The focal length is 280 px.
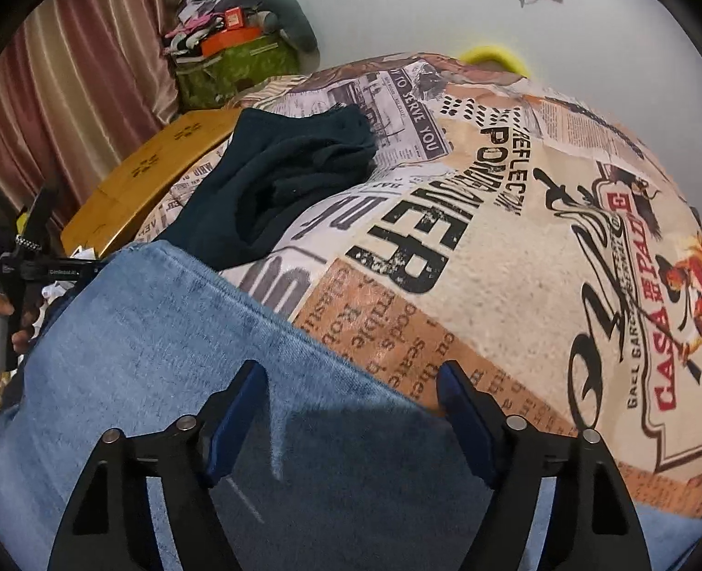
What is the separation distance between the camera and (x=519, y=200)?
0.239 metres

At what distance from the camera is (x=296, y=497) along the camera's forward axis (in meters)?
0.087

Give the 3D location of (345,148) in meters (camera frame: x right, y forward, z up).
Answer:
(-0.004, 0.236, 0.125)

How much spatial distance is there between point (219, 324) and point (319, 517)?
9.3cm

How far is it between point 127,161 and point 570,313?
884 millimetres

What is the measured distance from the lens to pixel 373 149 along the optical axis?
0.284 meters

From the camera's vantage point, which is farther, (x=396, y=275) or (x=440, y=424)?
(x=396, y=275)

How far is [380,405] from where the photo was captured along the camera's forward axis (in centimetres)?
10.4

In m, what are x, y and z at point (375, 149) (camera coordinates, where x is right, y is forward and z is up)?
(0.027, 0.285, 0.149)

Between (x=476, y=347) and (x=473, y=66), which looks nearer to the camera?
(x=476, y=347)

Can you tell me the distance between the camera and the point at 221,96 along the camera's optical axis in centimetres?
108.0

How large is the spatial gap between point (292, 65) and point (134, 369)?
5.399ft

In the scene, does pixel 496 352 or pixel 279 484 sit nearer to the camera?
pixel 279 484

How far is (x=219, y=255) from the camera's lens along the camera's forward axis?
0.129 m

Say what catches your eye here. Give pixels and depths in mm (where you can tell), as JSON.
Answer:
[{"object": "jeans", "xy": [127, 336], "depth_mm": 112}, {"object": "dark green garment", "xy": [265, 184]}, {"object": "newspaper-print bedspread", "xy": [517, 276], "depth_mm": 127}]

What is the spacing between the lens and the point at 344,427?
0.101 m

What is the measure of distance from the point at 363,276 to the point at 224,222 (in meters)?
0.076

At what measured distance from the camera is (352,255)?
0.129 m
